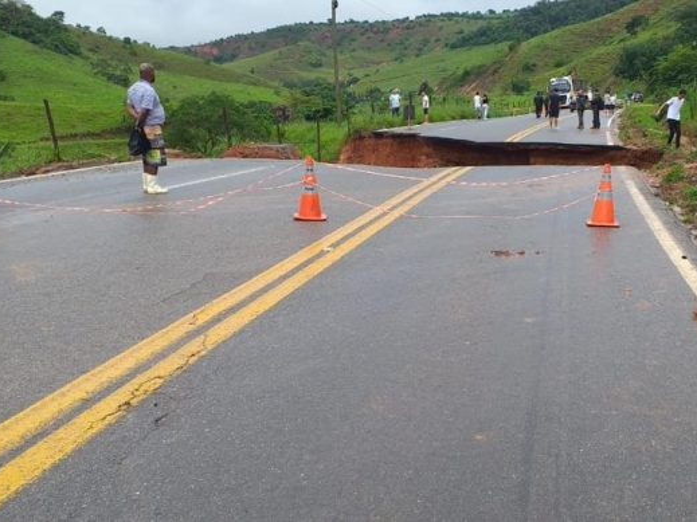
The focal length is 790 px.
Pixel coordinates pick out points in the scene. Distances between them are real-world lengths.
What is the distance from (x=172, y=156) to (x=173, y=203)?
38.4ft

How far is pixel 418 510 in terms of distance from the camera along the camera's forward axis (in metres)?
2.80

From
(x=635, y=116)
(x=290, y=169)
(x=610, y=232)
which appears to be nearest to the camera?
(x=610, y=232)

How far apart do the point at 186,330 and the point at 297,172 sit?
1022 cm

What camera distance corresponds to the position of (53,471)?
3.10 m

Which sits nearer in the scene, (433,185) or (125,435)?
(125,435)

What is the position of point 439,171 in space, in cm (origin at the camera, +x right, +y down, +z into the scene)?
(176, -173, 1500)

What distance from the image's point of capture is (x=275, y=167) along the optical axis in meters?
16.2

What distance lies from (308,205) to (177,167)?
869 centimetres

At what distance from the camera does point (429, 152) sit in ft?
72.8

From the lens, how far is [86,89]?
76337 mm

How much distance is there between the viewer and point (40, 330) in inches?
192

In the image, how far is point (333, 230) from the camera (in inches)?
324

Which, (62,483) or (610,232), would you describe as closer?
(62,483)

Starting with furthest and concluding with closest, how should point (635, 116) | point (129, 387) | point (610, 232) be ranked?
point (635, 116)
point (610, 232)
point (129, 387)

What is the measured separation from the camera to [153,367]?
4187mm

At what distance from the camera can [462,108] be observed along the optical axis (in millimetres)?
50821

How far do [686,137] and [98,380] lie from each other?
2297cm

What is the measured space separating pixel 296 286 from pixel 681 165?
10.9 m

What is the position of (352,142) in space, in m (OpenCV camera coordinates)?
(0.17, -4.37, 29.15)

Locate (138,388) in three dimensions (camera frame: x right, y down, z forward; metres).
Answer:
(-1.01, 0.62, 3.90)

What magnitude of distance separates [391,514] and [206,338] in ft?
7.05

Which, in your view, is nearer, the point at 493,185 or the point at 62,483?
the point at 62,483
